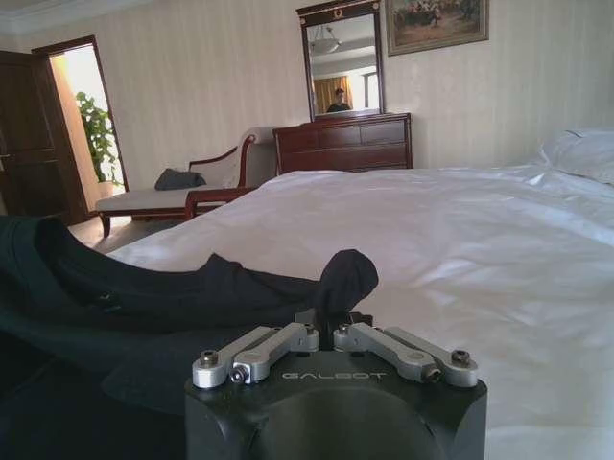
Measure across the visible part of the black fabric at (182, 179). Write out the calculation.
True size ≈ 46.3 cm
Endpoints: (157, 179), (203, 179)
Size in the image = 203 - 157 = 46 px
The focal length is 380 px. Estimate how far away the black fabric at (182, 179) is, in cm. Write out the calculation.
Depth = focal length × true size / size in the image = 380 × 46.3 / 46 = 382.5 cm
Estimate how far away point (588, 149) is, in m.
1.067
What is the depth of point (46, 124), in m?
4.321
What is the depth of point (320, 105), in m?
3.501
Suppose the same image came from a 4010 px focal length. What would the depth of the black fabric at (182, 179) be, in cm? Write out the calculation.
Depth = focal length × true size / size in the image = 4010 × 46.3 / 46 = 4036.2 cm
